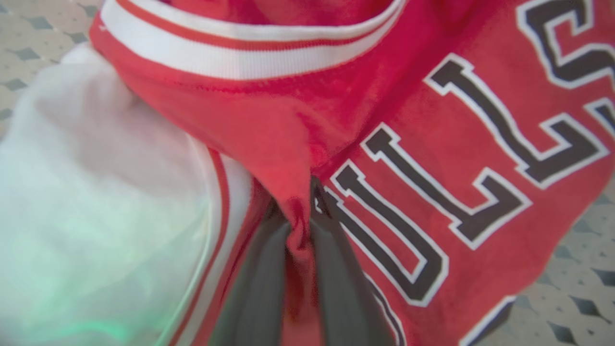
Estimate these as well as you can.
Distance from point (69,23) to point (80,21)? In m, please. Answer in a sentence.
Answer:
I'd say 0.005 meters.
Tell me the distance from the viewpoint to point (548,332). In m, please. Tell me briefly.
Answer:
0.078 meters.
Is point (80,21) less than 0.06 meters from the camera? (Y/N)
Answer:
N
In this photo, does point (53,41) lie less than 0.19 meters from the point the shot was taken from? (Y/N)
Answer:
Y
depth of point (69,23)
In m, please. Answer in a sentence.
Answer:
It's roughly 0.092 meters from the lens.
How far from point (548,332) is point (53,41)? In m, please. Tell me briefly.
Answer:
Just about 0.221 meters.
